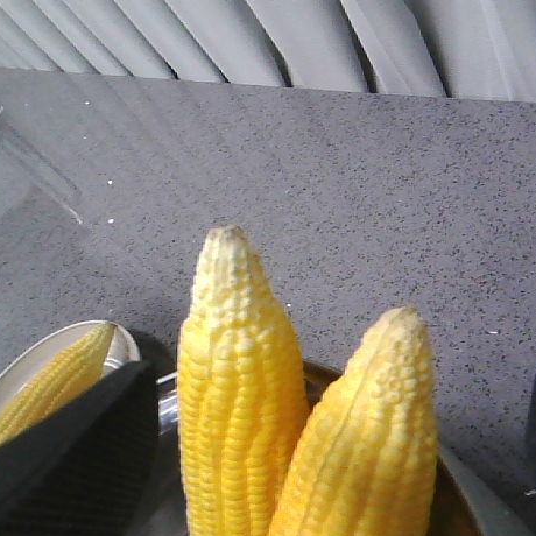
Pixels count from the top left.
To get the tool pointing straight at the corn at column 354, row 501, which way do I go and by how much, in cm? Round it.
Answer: 0 right, 4 down
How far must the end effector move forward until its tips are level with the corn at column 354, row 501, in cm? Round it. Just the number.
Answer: 2
